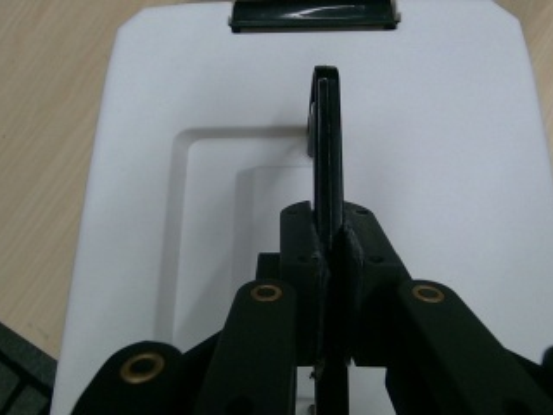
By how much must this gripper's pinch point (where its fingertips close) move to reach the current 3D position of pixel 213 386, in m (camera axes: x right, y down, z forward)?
(-0.023, 0.017, -0.061)

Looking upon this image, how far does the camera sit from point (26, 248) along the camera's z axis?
1.030ft

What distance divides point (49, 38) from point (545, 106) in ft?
1.476

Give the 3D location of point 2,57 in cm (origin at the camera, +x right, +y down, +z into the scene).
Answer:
(-26.1, -14.3, 36.6)

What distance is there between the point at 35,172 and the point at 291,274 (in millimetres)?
331

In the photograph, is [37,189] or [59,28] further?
[59,28]

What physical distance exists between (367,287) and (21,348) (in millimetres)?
1281

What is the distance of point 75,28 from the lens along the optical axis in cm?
36.5

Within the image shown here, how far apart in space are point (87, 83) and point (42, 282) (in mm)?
178

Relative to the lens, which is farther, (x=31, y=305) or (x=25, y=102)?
(x=25, y=102)

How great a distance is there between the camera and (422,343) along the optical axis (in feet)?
0.198

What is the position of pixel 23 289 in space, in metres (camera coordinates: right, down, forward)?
(-0.202, 0.066, 0.306)

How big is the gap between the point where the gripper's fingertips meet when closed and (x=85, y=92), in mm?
316

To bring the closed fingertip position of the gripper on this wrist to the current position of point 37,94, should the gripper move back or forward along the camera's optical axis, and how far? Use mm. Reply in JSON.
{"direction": "forward", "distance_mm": 237}

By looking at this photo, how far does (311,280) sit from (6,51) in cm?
42.7

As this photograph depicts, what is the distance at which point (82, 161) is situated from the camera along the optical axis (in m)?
0.326

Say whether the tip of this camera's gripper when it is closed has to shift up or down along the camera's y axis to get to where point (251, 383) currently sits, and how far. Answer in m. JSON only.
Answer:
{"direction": "down", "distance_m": 0.017}

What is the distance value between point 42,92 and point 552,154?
0.442 meters

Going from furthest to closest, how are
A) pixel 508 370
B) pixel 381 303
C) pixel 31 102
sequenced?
pixel 31 102, pixel 381 303, pixel 508 370

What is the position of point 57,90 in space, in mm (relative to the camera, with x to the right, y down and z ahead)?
(-199, -107, 348)

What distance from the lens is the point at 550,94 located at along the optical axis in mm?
299

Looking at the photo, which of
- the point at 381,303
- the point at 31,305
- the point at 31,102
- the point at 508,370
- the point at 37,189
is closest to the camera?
the point at 508,370

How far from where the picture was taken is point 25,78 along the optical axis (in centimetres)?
35.7

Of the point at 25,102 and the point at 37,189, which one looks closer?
the point at 37,189

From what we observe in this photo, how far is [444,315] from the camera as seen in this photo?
0.064 metres

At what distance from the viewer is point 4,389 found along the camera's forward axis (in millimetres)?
1042

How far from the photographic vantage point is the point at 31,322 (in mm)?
299
